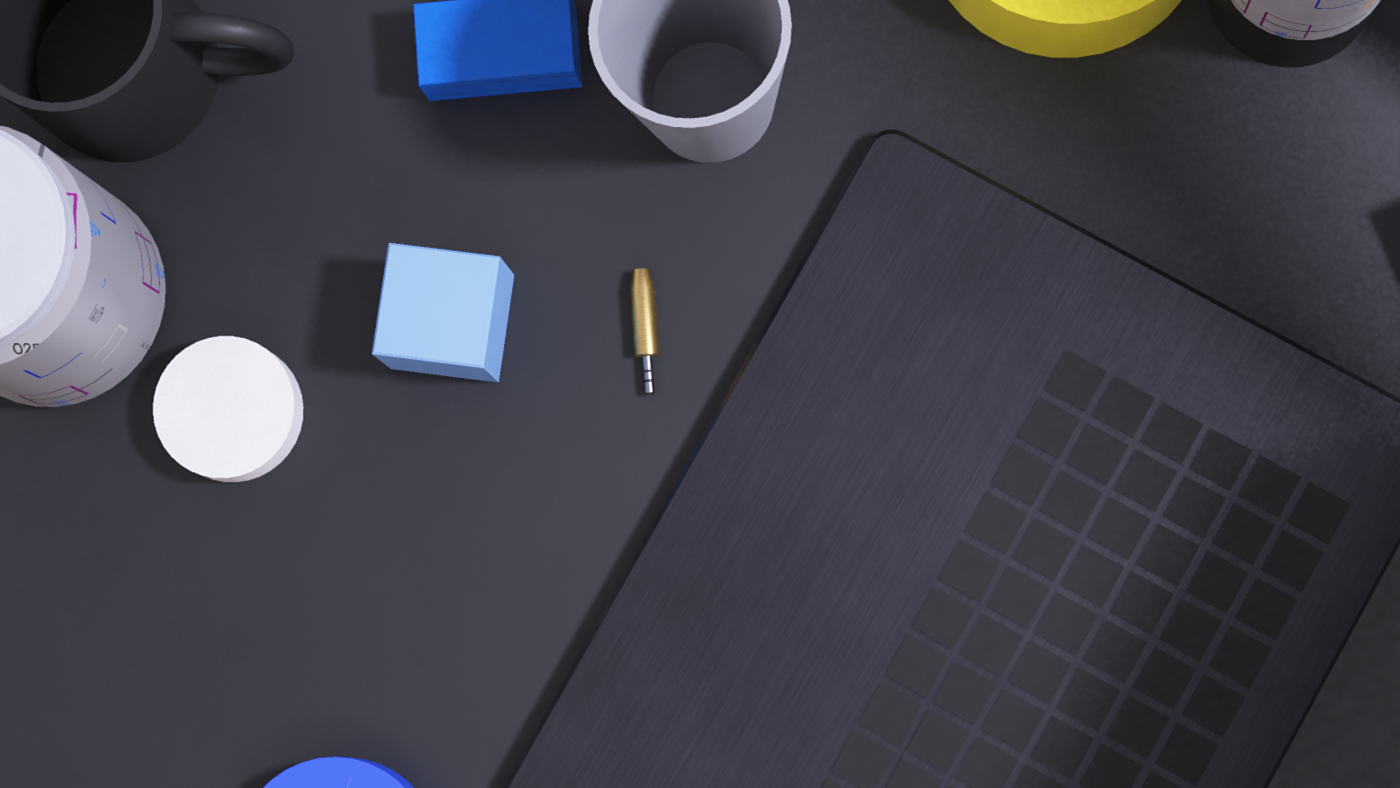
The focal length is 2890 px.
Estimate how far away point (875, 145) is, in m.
1.03
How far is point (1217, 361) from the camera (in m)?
1.01
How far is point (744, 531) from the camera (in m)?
1.01
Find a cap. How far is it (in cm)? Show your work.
Pixel: (228, 409)
Edge pixels: (159, 380), (297, 437)
Size in the image = √((297 - 159)² + (437 - 380)²) = 149 px
Real size ≈ 5.3 cm
Distance = focal length × real size / size in the image = 2890 × 5.3 / 149 = 102.8 cm
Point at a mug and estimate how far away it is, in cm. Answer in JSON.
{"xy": [104, 50], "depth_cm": 105.8}
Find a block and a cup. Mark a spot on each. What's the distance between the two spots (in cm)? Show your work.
Block: at (443, 312), depth ≈ 100.1 cm
Cup: at (694, 68), depth ≈ 104.2 cm
Offset in the image plane ≈ 12.4 cm
Depth offset = 104.2 - 100.1 = 4.1 cm
Total distance = √(offset in the image plane² + depth offset²) = √(12.4² + 4.1²) = 13.1 cm
